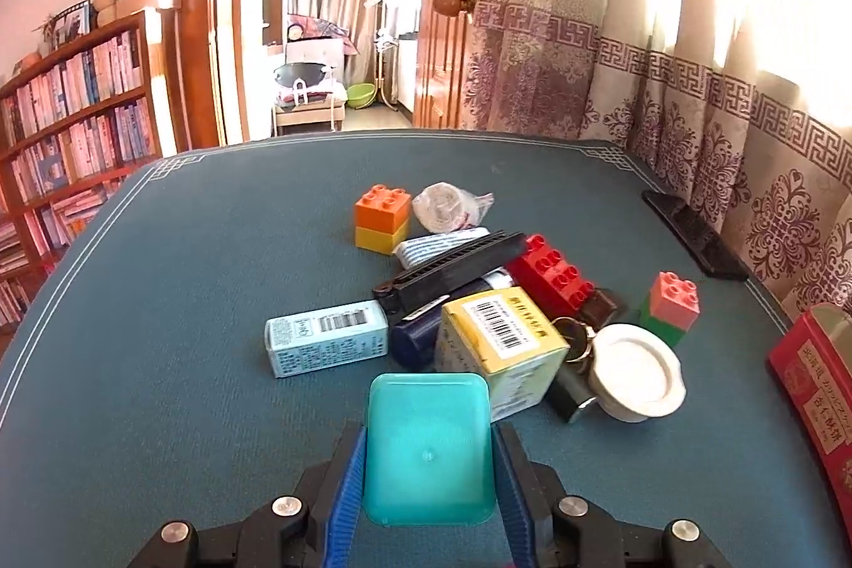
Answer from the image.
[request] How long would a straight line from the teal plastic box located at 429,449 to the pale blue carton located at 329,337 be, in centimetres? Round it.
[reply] That's roughly 10 cm.
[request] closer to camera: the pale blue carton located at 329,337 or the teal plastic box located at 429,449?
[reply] The teal plastic box, by the look of it.
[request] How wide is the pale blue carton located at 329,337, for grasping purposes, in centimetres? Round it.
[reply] Roughly 3 cm.
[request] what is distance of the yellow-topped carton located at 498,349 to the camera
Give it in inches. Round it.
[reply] Depth: 6 in.
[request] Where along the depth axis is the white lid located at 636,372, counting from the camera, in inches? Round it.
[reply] About 8 in from the camera.
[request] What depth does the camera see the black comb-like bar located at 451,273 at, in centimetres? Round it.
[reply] Maybe 22 cm.
